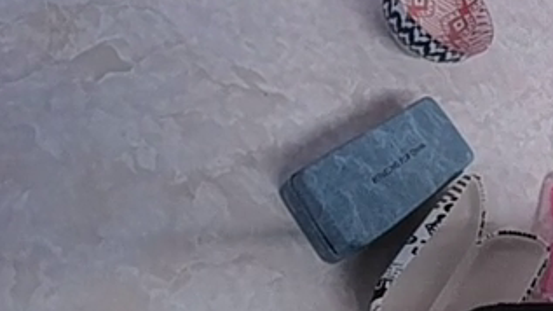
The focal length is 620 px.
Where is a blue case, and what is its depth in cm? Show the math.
Pixel: (365, 187)
Edge pixels: (353, 140), (405, 217)
Apparent size = √((405 - 353)² + (217 - 140)²) = 93 px
Real size ≈ 6.5 cm
Depth = focal length · real size / apparent size = 620 · 6.5 / 93 = 43.3 cm
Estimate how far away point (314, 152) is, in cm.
44.7
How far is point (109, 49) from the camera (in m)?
0.437
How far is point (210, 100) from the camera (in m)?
0.442
